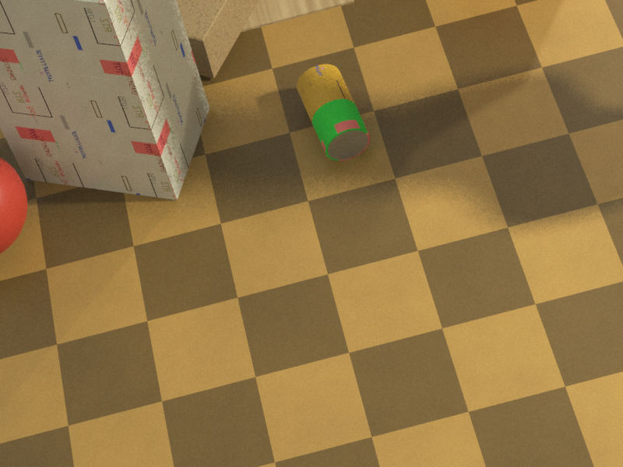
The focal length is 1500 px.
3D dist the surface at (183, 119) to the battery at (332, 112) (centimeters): 8.2
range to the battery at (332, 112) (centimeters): 81.7
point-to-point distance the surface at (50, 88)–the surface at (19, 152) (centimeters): 7.3
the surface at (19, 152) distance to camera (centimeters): 82.8
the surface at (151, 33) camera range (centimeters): 75.8
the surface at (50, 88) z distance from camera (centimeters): 76.7
